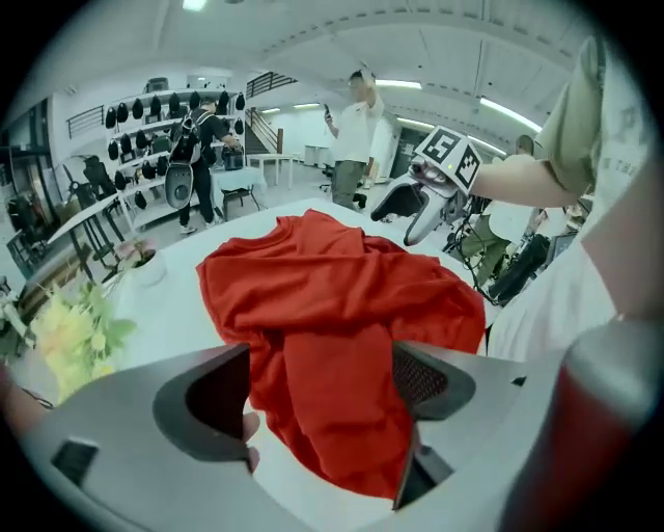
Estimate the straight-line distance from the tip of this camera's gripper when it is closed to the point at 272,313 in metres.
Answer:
0.10

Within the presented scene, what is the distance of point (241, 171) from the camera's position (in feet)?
5.37

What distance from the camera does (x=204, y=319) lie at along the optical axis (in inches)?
6.69

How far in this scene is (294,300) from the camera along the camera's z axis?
18.8 cm

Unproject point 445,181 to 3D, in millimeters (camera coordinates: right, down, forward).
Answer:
(175, -127, 184)

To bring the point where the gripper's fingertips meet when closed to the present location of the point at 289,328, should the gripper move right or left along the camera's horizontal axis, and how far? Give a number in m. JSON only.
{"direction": "left", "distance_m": 0.051}

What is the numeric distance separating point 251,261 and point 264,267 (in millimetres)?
21

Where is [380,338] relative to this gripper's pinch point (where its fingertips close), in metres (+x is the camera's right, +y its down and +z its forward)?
(0.054, 0.033, 0.062)

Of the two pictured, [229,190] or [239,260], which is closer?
[239,260]

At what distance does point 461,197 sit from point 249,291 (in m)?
0.34

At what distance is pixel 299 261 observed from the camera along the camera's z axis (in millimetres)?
231

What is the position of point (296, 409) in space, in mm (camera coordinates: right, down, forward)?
(-29, 131, 111)

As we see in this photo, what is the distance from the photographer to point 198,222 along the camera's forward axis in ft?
6.01

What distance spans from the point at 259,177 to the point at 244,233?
2.07 m

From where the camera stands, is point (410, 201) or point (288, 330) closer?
point (288, 330)

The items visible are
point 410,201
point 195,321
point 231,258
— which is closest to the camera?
point 195,321

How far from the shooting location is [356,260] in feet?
0.79

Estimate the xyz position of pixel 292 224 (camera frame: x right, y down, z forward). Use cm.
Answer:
(-8.4, -9.5, 34.8)

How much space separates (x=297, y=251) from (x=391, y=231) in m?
0.32

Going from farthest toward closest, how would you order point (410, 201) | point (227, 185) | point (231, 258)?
point (227, 185) > point (410, 201) > point (231, 258)

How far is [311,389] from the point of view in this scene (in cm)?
12.6

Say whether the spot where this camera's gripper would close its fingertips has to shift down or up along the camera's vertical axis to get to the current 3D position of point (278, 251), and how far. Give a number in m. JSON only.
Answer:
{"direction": "up", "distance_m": 0.079}

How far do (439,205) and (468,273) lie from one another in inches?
11.74

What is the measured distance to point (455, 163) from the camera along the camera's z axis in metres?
0.16

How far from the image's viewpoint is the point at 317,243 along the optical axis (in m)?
0.29

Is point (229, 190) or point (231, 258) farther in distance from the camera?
point (229, 190)

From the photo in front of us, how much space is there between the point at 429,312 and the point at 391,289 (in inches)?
2.83
